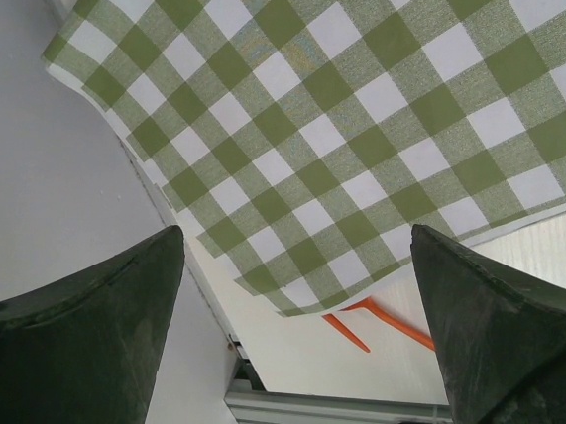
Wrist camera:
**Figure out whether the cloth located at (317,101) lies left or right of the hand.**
Right.

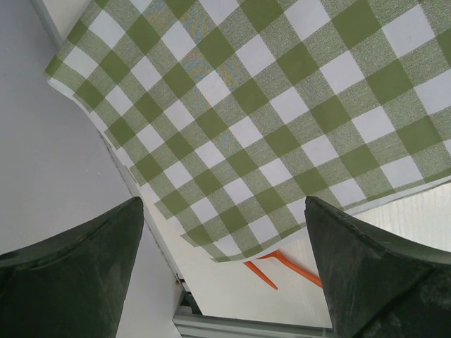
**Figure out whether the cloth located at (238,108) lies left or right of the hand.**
Right.

